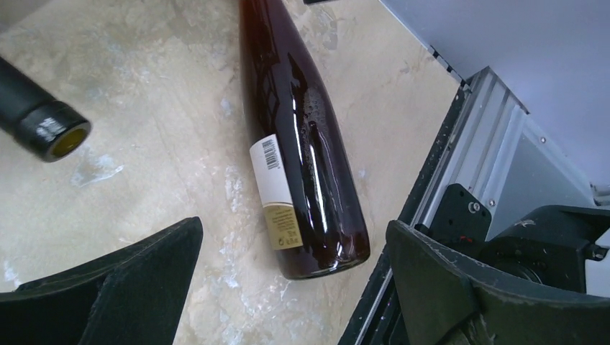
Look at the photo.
[request] How far and in which direction is the bottle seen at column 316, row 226 from the gripper's fingertips? Give it as x, y, z in centimetres using camera axes x right, y down, z forward.
[reply] (1.3, 1.1, 6.6)
[request] Vector, fingertips to the label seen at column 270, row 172, camera axes x right, y down, z forward, centimetres.
[reply] (-2.1, -2.5, 7.6)
